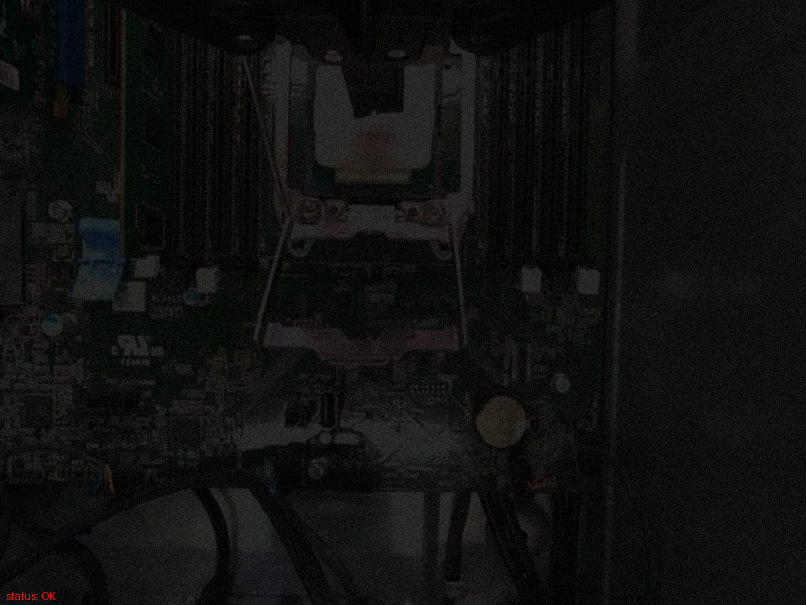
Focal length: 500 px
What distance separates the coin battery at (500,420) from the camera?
189 mm.
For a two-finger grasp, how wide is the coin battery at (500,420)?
21 mm.
